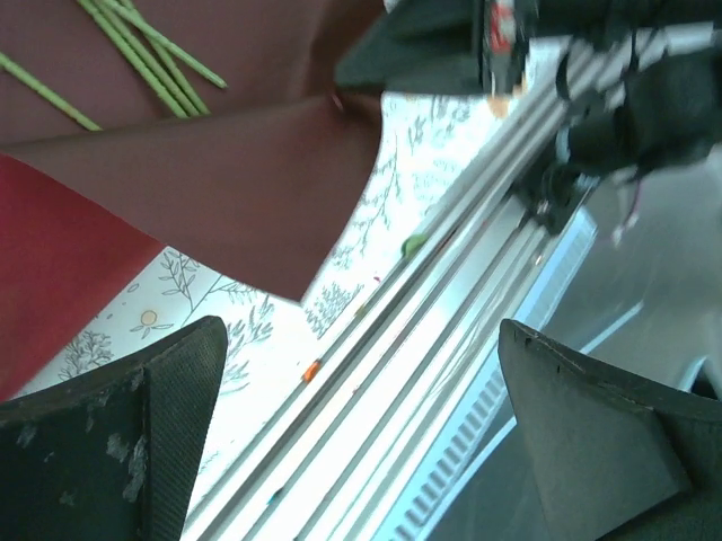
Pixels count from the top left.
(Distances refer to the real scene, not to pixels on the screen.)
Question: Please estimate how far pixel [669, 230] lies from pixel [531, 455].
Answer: About 55.6 cm, straight-line.

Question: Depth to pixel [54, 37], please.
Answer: It's roughly 24.8 cm from the lens.

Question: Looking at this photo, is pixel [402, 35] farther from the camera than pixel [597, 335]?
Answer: No

